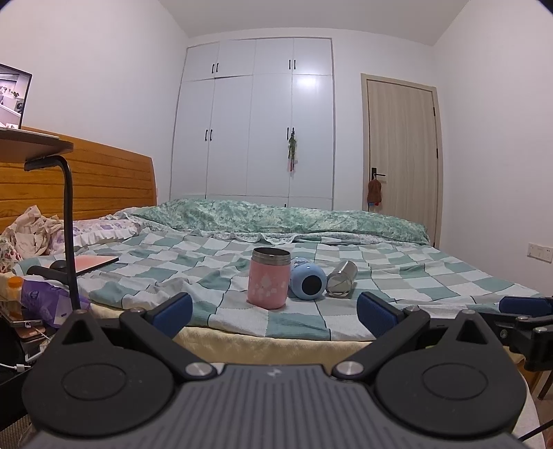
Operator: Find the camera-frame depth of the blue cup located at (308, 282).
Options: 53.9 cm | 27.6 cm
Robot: 53.9 cm
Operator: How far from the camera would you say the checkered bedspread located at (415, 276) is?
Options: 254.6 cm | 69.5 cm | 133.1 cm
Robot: 69.5 cm
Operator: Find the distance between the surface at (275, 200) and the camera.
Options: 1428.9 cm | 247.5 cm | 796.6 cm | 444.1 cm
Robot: 247.5 cm
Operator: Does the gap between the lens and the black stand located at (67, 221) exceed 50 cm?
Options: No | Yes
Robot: No
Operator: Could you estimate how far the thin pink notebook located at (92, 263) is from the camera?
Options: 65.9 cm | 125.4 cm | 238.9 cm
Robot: 65.9 cm
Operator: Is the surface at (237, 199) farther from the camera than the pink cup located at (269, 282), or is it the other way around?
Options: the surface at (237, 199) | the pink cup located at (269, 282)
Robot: the surface at (237, 199)
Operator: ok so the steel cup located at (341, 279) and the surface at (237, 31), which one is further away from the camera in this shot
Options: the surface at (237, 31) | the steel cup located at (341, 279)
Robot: the surface at (237, 31)
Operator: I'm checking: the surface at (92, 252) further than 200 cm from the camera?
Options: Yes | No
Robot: No
